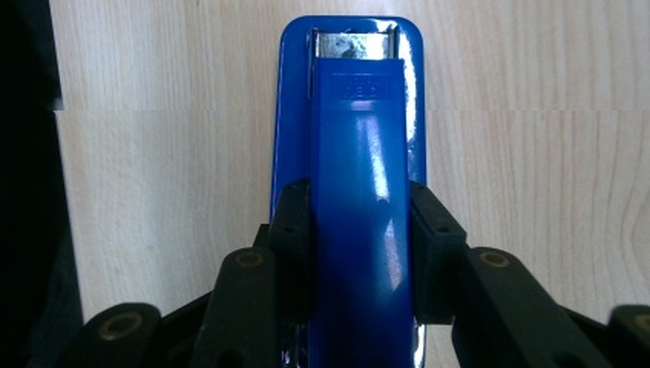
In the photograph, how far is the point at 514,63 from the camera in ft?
0.435

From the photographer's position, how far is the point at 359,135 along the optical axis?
3.34 inches

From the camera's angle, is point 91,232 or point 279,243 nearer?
point 279,243

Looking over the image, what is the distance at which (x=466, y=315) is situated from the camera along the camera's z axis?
6.7 centimetres

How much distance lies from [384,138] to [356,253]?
0.097 ft

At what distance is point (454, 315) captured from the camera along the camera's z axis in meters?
0.073

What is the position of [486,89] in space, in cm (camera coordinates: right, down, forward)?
(6.5, -3.8, 13.3)

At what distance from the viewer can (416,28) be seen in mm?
124

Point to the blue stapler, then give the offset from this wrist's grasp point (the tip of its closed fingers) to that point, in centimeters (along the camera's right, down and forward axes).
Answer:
[356, 154], offset (-0.1, -1.4, -2.8)

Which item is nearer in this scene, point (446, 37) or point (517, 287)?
point (517, 287)

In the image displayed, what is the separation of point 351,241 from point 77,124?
12.2 centimetres

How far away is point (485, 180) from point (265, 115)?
0.092m

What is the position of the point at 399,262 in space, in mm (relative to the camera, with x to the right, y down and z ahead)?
(18, 19, 80)

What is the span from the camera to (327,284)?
0.079 m

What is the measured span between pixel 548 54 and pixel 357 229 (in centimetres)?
11.5

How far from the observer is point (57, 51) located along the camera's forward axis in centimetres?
12.9

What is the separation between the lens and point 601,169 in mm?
136

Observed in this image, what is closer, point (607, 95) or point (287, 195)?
point (287, 195)
